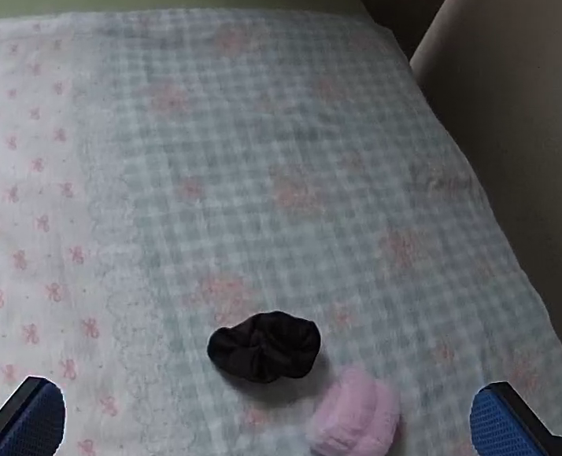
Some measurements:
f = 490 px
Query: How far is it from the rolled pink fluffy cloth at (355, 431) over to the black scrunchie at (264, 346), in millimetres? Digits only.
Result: 85
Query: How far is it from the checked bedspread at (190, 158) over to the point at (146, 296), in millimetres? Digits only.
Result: 136
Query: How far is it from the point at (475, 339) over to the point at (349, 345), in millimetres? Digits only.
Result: 124
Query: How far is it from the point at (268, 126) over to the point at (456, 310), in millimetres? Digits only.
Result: 249
